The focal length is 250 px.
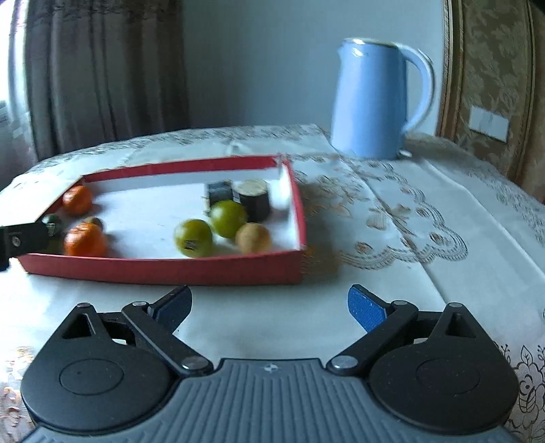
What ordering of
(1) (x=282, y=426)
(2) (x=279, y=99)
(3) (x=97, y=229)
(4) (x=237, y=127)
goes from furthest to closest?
1. (2) (x=279, y=99)
2. (4) (x=237, y=127)
3. (3) (x=97, y=229)
4. (1) (x=282, y=426)

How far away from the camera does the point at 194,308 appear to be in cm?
17.5

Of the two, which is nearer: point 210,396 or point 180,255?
point 210,396

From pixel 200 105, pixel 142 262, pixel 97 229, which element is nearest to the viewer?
pixel 142 262

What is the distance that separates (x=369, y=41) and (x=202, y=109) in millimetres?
1062

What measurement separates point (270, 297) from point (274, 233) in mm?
76

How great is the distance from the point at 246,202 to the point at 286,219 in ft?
0.15

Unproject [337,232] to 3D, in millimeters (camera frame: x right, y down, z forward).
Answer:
(67, 5, 253)

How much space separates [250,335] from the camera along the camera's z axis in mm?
159

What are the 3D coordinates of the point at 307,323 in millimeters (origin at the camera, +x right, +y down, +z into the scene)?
(25, 66, 167)

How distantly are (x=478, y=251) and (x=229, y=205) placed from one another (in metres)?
0.28

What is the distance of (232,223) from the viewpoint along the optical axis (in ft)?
0.76

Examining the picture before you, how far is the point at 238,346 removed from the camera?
152 millimetres

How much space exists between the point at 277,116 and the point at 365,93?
2.621ft

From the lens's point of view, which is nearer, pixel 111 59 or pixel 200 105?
pixel 111 59

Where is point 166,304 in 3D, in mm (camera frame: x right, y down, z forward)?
(-44, 33, 99)

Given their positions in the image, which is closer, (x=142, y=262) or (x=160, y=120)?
(x=142, y=262)

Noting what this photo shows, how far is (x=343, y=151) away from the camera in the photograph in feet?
1.51

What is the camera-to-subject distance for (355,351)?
2.40 inches

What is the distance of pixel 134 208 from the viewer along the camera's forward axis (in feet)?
0.94

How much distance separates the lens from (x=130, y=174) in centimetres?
32.3

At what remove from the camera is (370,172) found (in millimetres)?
384

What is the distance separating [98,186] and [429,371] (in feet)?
1.38
